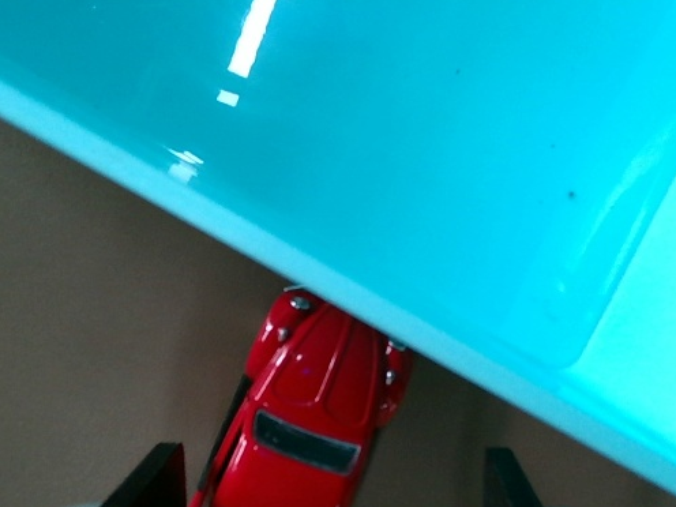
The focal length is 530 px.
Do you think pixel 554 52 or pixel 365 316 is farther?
pixel 554 52

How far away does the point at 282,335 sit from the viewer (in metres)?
0.138

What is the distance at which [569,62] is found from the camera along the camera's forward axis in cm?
16.2

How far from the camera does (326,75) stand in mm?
160

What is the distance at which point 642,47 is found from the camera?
162 mm

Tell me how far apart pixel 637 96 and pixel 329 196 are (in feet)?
0.339

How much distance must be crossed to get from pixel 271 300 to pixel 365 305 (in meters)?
0.062

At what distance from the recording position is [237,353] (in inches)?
6.17

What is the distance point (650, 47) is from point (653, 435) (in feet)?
0.402

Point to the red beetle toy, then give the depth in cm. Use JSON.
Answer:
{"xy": [284, 474], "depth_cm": 13.1}

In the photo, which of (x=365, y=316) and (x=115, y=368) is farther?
(x=115, y=368)

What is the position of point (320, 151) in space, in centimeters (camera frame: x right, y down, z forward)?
(-0.5, -3.1, 16.1)

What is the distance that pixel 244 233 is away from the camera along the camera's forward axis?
0.126 metres

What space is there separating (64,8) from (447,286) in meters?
0.137

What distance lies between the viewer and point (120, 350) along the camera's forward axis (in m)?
0.154

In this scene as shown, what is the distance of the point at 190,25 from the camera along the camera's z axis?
15.9 centimetres

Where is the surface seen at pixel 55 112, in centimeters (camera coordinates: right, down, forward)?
(-7.4, -3.7, 14.4)
